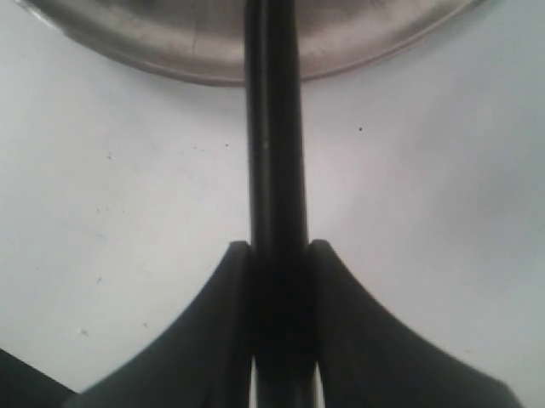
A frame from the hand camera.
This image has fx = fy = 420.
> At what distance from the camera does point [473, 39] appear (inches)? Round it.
7 in
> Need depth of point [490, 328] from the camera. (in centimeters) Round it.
21 cm
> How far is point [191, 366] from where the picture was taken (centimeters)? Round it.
7 cm
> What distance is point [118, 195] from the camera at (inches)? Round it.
8 in
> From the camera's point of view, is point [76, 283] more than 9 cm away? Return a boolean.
true
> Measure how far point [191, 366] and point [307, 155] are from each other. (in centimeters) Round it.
13 cm
